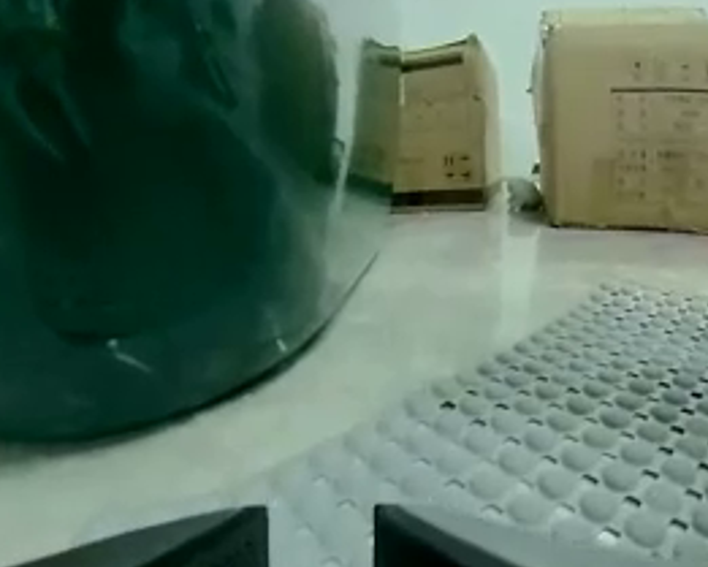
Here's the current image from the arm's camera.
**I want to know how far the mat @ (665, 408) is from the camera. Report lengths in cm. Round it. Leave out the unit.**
26

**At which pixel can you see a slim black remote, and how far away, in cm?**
No slim black remote in view.

